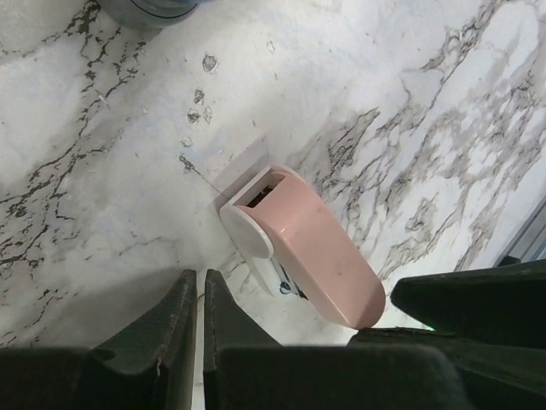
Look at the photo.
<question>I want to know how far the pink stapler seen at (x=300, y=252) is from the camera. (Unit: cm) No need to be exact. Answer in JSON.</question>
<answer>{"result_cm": 14}</answer>
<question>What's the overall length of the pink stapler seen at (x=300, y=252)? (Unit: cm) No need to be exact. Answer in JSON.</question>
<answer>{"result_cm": 7}</answer>
